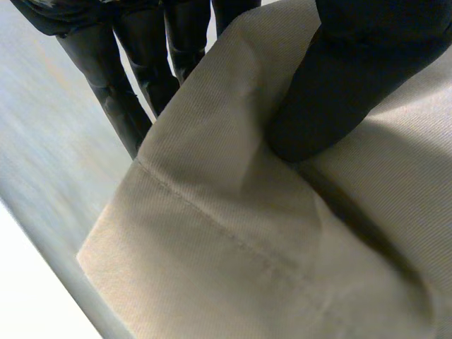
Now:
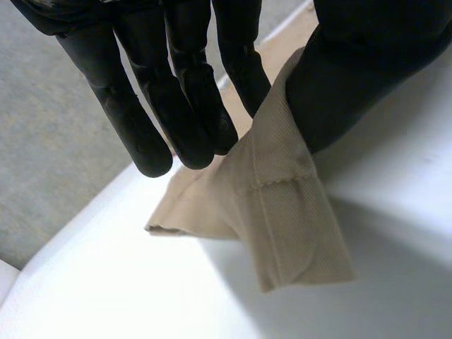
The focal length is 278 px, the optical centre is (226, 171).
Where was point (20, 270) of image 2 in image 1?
out of view
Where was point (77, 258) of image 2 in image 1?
out of view
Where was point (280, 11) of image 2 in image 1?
out of view
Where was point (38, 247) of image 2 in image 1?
out of view
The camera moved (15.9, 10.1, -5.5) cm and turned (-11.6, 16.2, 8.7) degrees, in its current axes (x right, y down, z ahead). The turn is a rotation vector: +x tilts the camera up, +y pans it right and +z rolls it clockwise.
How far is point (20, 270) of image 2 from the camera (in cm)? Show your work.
In image 1: out of view, so can't triangulate
Depth by eye ~ 60.8 cm
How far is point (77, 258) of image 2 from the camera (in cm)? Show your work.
In image 1: out of view, so can't triangulate
Depth by eye ~ 40.8 cm
